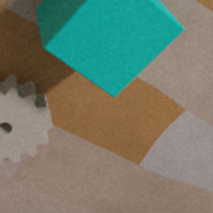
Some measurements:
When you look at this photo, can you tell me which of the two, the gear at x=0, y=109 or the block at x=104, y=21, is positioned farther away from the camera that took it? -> the gear
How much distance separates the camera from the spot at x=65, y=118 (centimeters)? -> roughly 21 centimeters
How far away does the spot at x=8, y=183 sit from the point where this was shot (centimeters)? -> roughly 22 centimeters
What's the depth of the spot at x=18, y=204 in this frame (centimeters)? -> roughly 23 centimeters
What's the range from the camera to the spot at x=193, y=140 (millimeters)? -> roughly 231 millimeters
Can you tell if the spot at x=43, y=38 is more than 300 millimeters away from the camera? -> no
